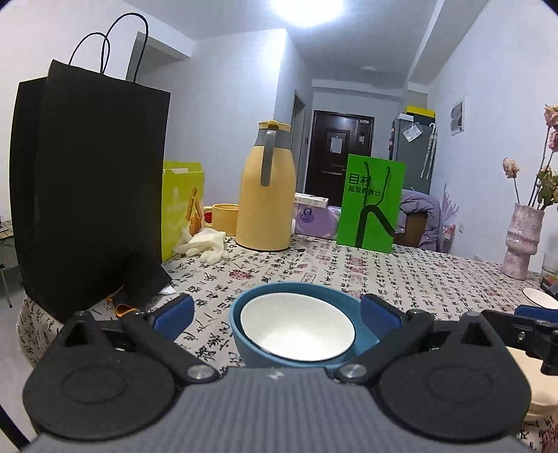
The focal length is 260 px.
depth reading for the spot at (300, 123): 432 centimeters
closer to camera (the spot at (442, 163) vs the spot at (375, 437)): the spot at (375, 437)
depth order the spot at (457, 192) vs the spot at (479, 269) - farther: the spot at (457, 192)
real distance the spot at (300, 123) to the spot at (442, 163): 261 centimeters
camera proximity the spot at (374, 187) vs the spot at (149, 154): the spot at (149, 154)
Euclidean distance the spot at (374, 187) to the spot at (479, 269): 47 centimeters
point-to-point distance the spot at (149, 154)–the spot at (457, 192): 252 centimeters
